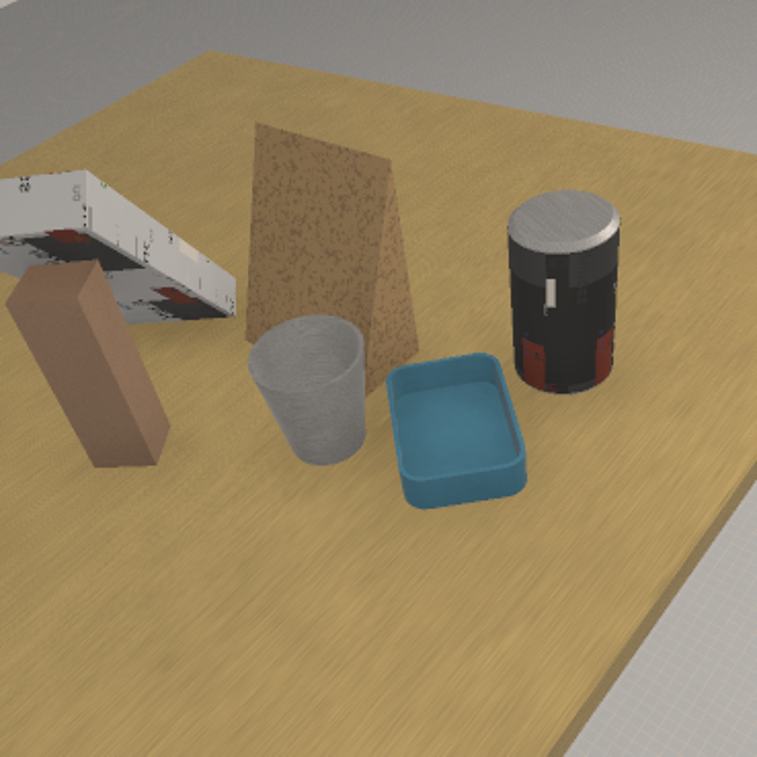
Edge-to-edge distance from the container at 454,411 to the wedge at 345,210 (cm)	2.0 cm
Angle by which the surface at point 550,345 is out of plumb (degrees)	0°
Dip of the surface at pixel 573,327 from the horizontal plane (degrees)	90°
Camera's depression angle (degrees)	41°
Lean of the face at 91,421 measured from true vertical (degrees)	0°
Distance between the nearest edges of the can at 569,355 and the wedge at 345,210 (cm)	7.2 cm
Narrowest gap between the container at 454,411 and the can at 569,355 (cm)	1.5 cm
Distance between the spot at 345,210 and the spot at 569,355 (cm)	17.5 cm
